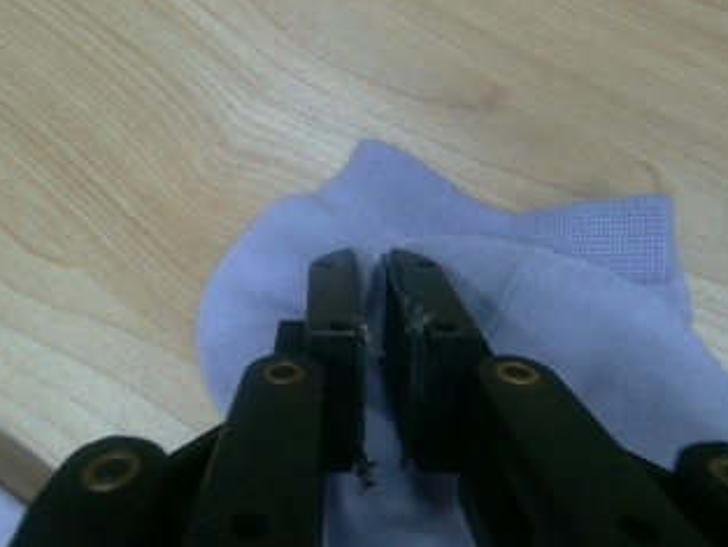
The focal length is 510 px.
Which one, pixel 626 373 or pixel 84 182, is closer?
pixel 626 373

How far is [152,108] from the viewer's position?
13.0cm

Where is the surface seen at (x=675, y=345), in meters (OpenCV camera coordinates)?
(0.053, 0.012, 0.090)

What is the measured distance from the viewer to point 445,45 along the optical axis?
0.433ft

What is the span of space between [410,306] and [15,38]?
141mm

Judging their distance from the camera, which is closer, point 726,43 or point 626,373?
point 626,373

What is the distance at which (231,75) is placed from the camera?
0.433 ft

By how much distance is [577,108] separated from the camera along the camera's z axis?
0.416 ft

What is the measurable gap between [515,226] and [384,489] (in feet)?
0.198

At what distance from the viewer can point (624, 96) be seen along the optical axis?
5.01 inches

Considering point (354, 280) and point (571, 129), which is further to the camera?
point (571, 129)

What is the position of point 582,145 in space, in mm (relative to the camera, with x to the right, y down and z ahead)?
(52, -30, 125)

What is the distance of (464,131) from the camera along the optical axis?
12.6cm

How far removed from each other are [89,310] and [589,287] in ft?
0.361

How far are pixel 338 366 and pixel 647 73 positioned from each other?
10.9cm

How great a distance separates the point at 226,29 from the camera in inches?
5.32

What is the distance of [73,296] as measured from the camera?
0.119 m

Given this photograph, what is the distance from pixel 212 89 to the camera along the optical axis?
13.1cm

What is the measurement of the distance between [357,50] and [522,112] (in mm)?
45

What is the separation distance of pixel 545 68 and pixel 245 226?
0.084 m

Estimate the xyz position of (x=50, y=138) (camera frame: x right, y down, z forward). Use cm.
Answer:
(-8.5, -3.7, 12.9)
